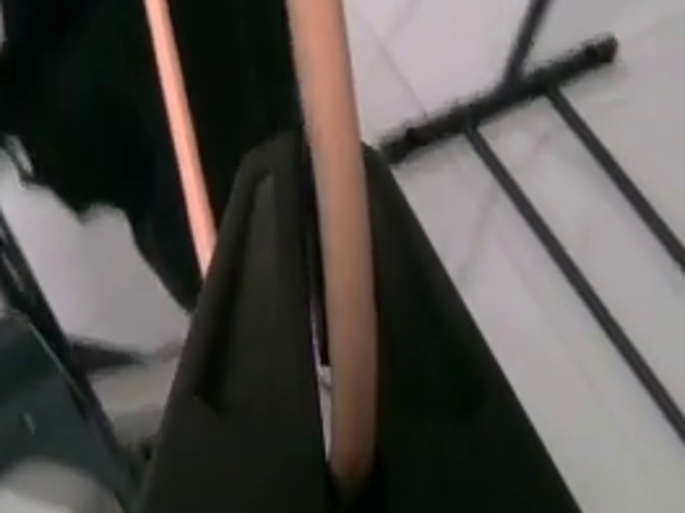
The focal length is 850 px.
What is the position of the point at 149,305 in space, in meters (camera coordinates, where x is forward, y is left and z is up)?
(1.105, 0.260, -0.065)

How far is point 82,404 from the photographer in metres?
0.39

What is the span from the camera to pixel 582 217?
119.6cm

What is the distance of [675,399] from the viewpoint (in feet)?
3.67

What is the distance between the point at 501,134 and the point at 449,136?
0.08 meters

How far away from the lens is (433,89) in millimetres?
1245

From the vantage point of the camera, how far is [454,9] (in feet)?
4.26

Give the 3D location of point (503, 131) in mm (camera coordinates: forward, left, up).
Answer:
(1234, -228, 184)

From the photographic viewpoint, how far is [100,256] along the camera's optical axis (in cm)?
112.4

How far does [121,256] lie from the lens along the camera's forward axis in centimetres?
112.6

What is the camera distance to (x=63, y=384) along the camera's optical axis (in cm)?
38.9

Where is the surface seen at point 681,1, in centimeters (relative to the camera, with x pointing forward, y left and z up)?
(132.4, -51.7, 39.6)

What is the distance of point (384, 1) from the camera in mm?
1296
